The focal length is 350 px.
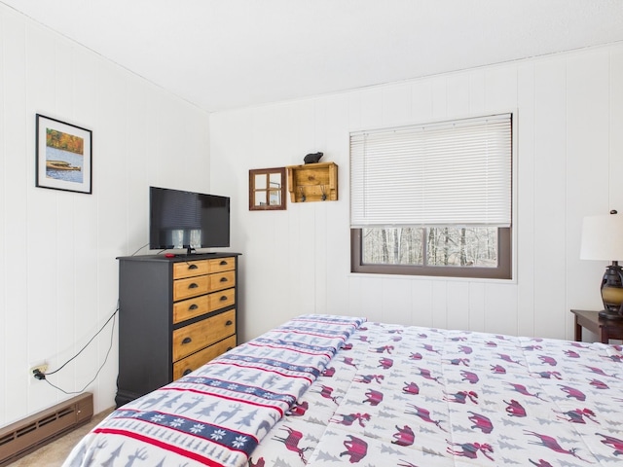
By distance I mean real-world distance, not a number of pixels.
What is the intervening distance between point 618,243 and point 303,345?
193 cm

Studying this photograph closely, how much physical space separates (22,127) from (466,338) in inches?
110

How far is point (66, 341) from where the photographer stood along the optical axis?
2.22 meters

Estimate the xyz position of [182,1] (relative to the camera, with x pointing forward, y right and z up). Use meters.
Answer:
(1.88, -0.70, 1.26)

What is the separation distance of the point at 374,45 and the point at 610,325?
2268mm

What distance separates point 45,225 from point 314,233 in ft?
6.40

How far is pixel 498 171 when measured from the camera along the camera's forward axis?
2629 mm

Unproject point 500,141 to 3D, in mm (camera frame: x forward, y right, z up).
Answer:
(2629, 1436, 698)

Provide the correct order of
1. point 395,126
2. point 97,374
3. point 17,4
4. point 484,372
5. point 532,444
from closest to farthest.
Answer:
point 532,444 → point 484,372 → point 17,4 → point 97,374 → point 395,126

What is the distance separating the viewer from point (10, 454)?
1.87m

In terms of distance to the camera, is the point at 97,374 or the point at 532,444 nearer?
the point at 532,444

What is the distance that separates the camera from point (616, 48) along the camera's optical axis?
2.33 meters

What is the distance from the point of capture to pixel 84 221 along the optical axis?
7.67 feet

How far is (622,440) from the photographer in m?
0.96

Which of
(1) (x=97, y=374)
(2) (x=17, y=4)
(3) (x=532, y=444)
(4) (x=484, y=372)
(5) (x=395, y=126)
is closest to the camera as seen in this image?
(3) (x=532, y=444)

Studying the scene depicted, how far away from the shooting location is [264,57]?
249 cm

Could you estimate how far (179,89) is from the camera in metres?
3.01

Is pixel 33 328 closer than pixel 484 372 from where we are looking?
No

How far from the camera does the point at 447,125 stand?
2754 mm

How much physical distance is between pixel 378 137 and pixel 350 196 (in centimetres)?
55

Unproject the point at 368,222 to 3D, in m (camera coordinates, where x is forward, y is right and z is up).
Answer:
(3.00, 0.49, 0.10)

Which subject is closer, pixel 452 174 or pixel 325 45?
pixel 325 45

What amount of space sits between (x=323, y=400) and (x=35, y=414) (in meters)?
1.91
